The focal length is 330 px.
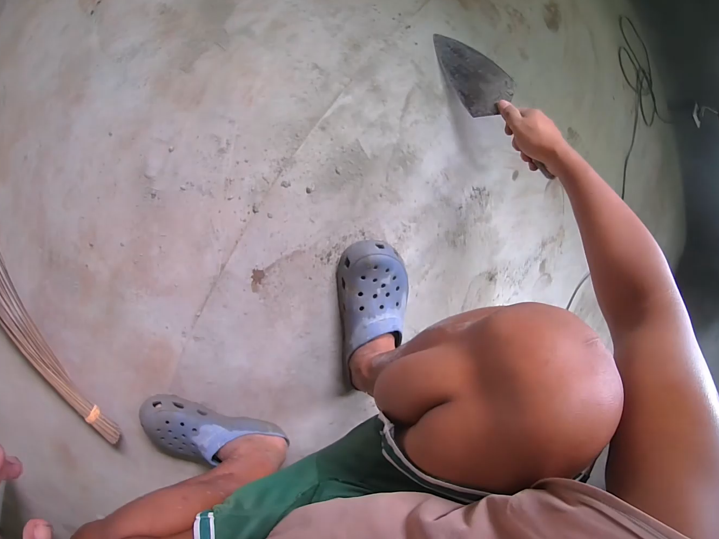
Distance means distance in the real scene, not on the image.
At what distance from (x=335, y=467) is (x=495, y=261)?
1.787ft

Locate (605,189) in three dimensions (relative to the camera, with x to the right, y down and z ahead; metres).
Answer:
(0.287, -0.096, 0.305)

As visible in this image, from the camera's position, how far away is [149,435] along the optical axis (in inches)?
17.80

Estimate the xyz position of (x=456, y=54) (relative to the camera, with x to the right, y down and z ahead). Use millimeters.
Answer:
(160, -379, 478)

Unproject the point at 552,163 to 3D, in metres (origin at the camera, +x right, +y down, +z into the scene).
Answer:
(0.254, -0.145, 0.375)

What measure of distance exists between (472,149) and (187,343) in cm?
62.5

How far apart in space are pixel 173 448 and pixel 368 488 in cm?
39.7

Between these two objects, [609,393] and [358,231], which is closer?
[609,393]

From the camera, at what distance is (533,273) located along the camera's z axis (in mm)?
782

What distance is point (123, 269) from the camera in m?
0.415

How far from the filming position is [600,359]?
0.166 m

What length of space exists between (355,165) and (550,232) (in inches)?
22.20

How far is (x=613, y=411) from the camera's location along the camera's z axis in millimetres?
147

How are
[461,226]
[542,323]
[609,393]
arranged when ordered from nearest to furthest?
1. [609,393]
2. [542,323]
3. [461,226]

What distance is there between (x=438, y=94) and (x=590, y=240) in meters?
0.373

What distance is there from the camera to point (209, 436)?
0.479 m

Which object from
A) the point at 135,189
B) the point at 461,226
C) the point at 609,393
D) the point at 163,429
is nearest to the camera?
the point at 609,393

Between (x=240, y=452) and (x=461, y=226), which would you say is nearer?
(x=240, y=452)

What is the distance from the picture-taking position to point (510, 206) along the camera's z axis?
0.676 metres

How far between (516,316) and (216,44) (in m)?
0.501

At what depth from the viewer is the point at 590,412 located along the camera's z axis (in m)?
0.144

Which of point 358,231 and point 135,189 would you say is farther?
point 358,231

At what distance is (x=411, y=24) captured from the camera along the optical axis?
1.502ft
